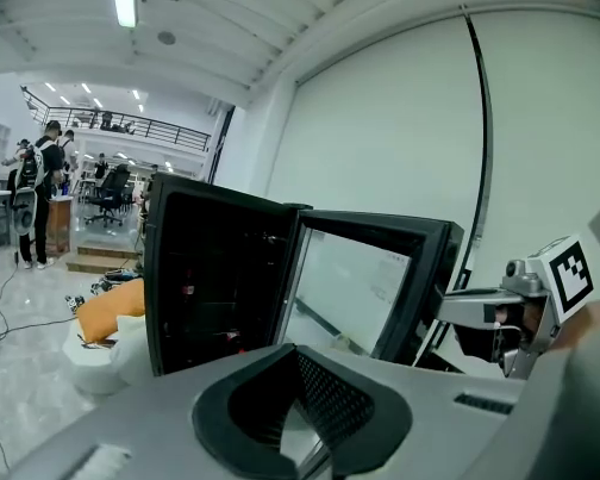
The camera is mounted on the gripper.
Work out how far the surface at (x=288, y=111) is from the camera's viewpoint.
176.8 cm.

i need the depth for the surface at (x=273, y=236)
53.6 cm.

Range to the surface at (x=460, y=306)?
14.2 cm.

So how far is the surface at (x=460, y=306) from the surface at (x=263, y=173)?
189.5 cm.

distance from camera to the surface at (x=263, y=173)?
179.5 cm.

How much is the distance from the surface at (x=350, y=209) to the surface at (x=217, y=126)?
697.8 cm.

